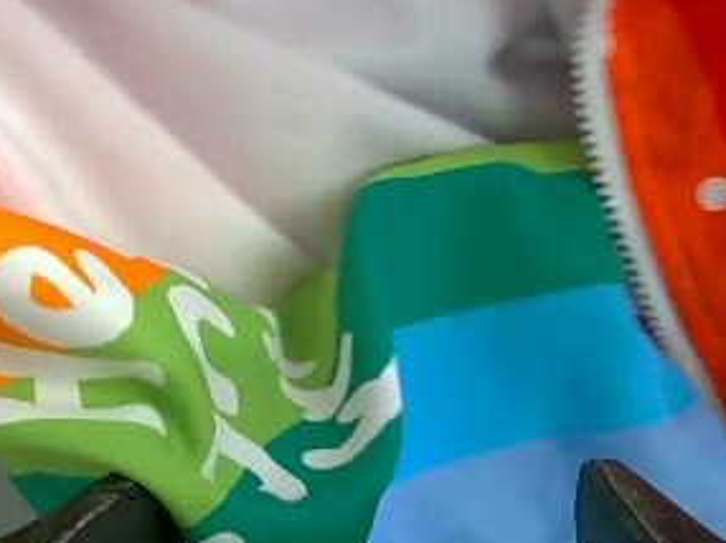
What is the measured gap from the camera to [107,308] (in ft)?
0.49

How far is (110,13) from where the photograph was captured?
0.712ft

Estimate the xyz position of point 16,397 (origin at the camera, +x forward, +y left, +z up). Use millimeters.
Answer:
(143, 49, -18)

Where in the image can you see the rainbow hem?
[463,511]

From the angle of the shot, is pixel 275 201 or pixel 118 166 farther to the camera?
pixel 275 201

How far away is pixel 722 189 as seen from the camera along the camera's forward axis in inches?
9.80

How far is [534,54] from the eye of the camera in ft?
0.82

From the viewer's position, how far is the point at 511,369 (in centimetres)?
24.1

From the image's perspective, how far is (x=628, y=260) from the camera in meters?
0.24

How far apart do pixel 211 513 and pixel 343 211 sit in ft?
0.34

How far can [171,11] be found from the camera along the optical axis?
0.22 meters

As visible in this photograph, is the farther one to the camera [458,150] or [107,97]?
[458,150]

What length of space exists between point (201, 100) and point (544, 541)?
134 mm

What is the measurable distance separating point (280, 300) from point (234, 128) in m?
0.04

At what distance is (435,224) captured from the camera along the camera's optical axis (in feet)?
0.78

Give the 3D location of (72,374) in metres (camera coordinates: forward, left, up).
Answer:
(0.149, 0.043, -0.015)

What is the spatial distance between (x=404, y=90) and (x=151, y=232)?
2.86 inches
